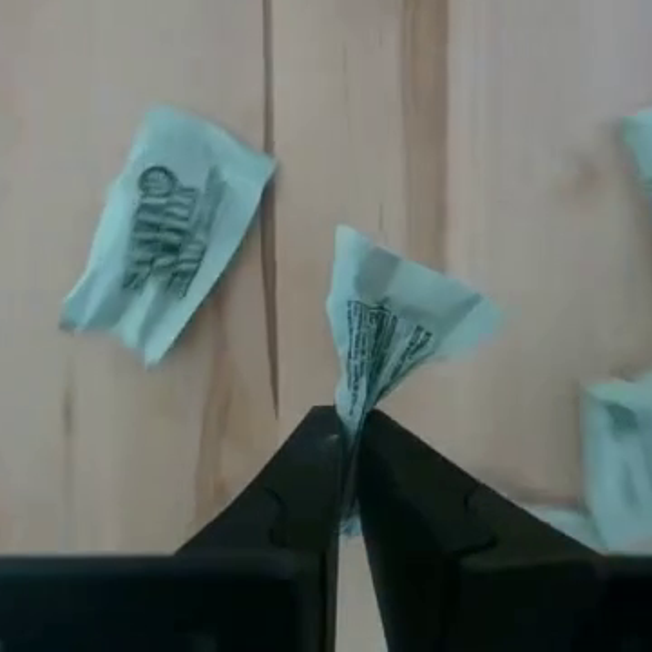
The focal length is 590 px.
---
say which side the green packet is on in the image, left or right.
Left
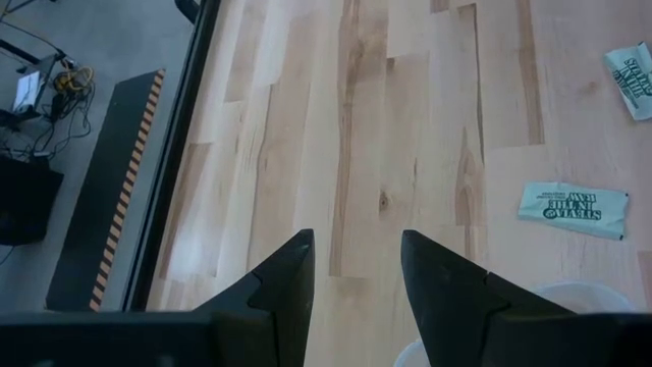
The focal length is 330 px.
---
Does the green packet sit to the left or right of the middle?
Right
